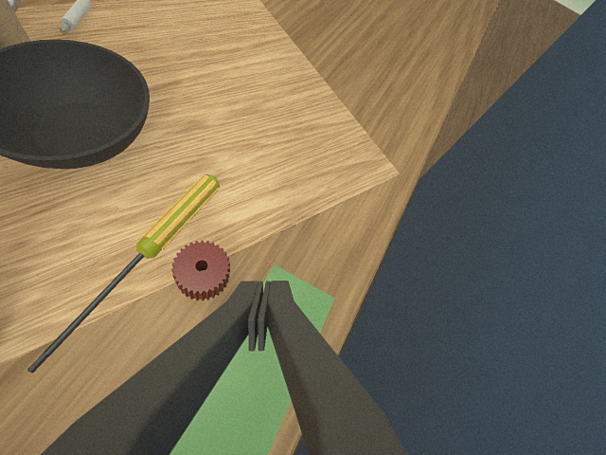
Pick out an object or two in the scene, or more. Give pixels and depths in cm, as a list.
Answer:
- block (251, 390): 13.9 cm
- screwdriver (149, 247): 19.8 cm
- gear (201, 279): 19.1 cm
- plug (75, 15): 27.9 cm
- bowl (68, 103): 24.3 cm

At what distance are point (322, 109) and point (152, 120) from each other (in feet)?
0.530

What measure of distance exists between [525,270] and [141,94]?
0.559 metres

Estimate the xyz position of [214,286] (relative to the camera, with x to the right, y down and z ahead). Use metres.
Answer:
(-0.056, 0.037, 0.191)

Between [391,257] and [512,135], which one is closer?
[512,135]

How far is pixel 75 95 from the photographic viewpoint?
0.244m

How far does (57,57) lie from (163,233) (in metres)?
0.164

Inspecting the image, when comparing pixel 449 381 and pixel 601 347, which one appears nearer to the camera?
pixel 601 347

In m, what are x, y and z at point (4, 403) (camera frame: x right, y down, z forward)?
(-0.159, 0.093, 0.161)

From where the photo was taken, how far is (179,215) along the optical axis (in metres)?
0.212

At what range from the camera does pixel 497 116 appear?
1024 millimetres

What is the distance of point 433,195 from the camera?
1178mm

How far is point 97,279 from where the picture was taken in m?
0.196

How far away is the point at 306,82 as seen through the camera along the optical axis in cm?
32.7

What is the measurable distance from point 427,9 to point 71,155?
523 mm

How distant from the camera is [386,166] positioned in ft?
0.984

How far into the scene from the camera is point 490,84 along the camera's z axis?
2.130m

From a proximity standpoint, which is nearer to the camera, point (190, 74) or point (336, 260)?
point (336, 260)
